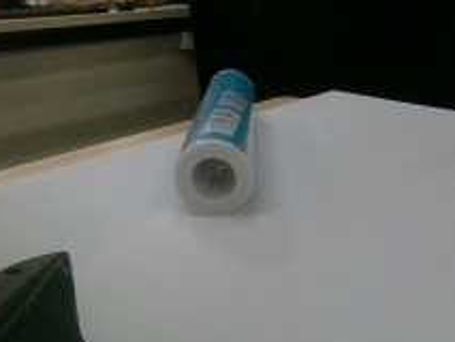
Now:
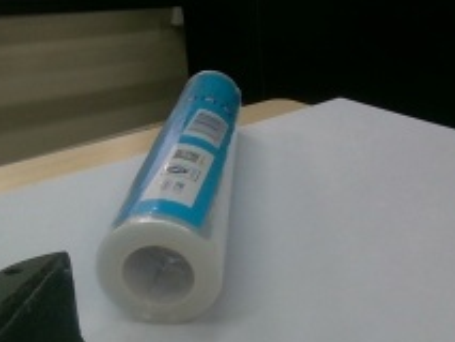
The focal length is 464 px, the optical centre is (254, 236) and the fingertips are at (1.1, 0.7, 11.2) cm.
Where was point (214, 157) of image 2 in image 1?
[241, 117]
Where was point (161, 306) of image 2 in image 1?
[215, 202]
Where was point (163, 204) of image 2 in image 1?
[214, 134]
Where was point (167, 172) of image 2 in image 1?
[213, 120]
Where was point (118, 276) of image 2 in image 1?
[188, 182]
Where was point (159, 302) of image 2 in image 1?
[214, 200]
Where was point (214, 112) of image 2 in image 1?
[237, 93]
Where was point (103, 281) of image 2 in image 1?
[178, 185]
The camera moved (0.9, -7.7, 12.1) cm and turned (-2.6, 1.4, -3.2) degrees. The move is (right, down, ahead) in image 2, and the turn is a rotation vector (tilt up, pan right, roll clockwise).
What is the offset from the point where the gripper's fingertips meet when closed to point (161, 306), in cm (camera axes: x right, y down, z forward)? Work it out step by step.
In image 1: (215, 202)
Lens distortion: small
With the camera's turn undone = (215, 202) rotated by (2.6, -1.4, 3.2) degrees = (206, 178)
Shift in y = 178 - 306 = -128 px
Pixels from centre = 178 - 236 = -58 px
Depth = (focal length · move down - pixels from centre · move ahead) / shift = (464 · (-7.7) - (-58) · 12.1) / (-128) = (-3572.8 - (-701.8)) / (-128) = -2871 / (-128) = 22.4 cm
Right of the camera = (x - centre x) · depth / focal length = (161 - 254) · 22.4 / 464 = -4.5 cm
Down from the camera = (y - centre y) · depth / focal length = (306 - 236) · 22.4 / 464 = 3.4 cm
Offset = (right, down, depth) - fingertips = (-4.5, 3.4, 22.4) - (1.1, 0.7, 11.2) = (-5.6, 2.7, 11.2) cm
Would the fingertips close on that exact spot? no
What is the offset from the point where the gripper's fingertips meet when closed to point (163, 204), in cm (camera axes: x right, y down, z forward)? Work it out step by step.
In image 1: (214, 134)
Lens distortion: small
With the camera's turn undone = (214, 134) rotated by (2.6, -1.4, 3.2) degrees = (208, 109)
Shift in y = 109 - 204 = -95 px
Pixels from centre = 109 - 236 = -127 px
Depth = (focal length · move down - pixels from centre · move ahead) / shift = (464 · (-7.7) - (-127) · 12.1) / (-95) = (-3572.8 - (-1536.7)) / (-95) = -2036.1 / (-95) = 21.4 cm
Right of the camera = (x - centre x) · depth / focal length = (163 - 254) · 21.4 / 464 = -4.2 cm
Down from the camera = (y - centre y) · depth / focal length = (204 - 236) · 21.4 / 464 = -1.5 cm
Offset = (right, down, depth) - fingertips = (-4.2, -1.5, 21.4) - (1.1, 0.7, 11.2) = (-5.3, -2.2, 10.2) cm
Would the fingertips close on that exact spot? no
